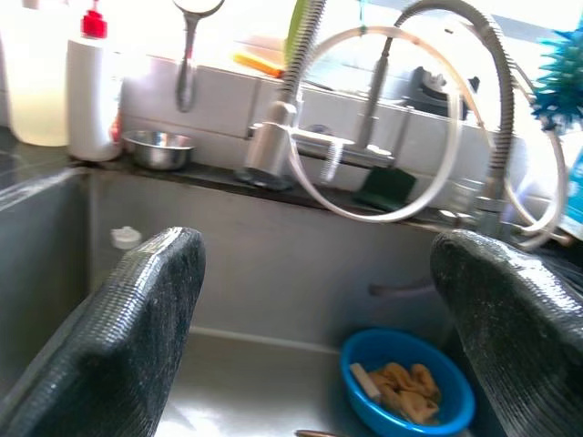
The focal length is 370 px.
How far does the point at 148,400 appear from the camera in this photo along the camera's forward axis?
0.064 meters

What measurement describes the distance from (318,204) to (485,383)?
38.2 cm

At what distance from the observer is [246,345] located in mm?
530

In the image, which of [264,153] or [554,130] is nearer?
[264,153]

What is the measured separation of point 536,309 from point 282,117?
198 mm

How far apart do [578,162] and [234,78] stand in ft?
1.470

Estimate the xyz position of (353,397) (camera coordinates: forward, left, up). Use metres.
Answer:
(0.425, -0.069, -0.213)

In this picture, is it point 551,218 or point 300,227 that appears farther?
point 300,227

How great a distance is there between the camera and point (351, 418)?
45.3 centimetres

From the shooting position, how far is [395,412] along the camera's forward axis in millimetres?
448

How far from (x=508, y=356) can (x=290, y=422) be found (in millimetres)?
429

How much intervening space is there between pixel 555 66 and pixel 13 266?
50.7cm

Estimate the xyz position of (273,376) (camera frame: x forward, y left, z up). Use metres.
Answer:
(0.489, 0.029, -0.216)

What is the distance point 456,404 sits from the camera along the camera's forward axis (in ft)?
1.459

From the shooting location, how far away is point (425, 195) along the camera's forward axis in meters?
0.476

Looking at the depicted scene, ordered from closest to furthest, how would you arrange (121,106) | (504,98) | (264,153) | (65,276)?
(264,153) → (504,98) → (65,276) → (121,106)

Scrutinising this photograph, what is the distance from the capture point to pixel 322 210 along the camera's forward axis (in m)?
0.458

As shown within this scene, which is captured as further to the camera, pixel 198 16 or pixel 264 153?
pixel 198 16

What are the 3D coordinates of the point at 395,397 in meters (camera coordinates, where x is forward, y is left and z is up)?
(0.463, -0.130, -0.232)

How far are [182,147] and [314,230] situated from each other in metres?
0.203

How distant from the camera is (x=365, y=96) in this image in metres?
0.471

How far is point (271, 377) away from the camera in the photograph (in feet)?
1.599

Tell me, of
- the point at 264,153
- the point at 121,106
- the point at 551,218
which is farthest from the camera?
the point at 121,106
